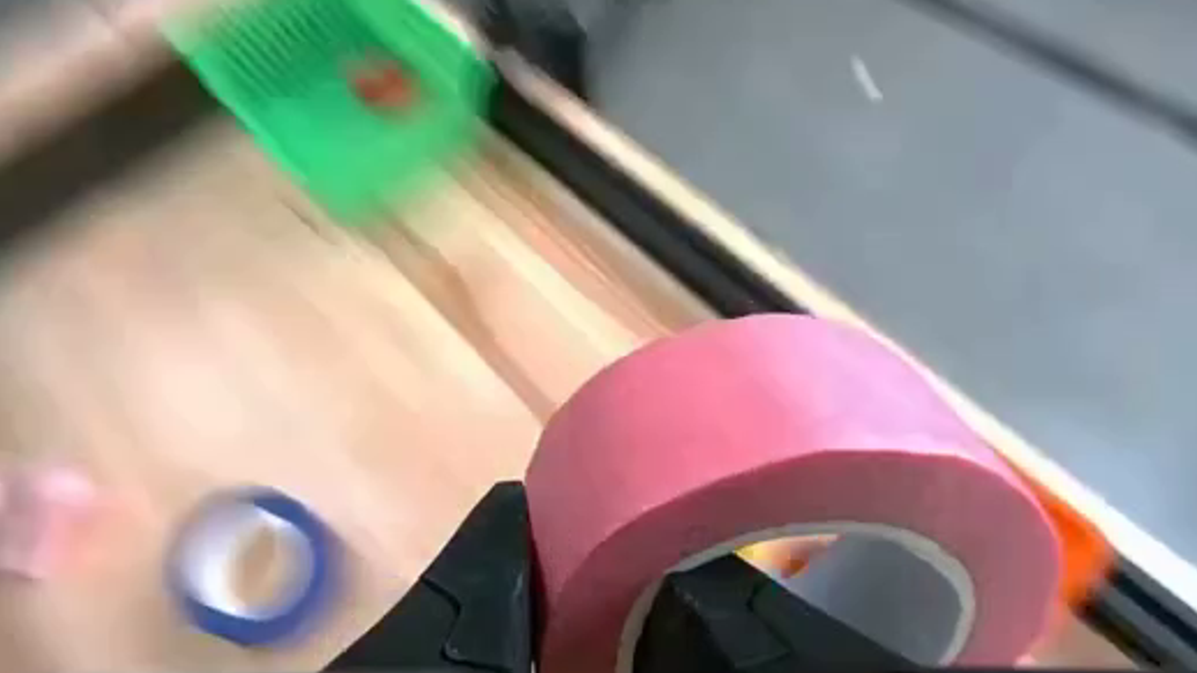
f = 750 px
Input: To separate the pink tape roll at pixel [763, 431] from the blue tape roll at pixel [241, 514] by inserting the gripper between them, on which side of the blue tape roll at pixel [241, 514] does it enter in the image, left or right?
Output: right
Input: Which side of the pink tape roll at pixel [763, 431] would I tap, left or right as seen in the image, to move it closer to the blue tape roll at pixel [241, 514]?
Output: right
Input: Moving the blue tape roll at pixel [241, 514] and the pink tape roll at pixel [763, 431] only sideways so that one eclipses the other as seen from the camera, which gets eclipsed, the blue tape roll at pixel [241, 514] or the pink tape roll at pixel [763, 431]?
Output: the blue tape roll
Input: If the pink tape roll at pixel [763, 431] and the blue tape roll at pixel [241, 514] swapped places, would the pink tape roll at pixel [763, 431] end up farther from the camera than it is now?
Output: yes
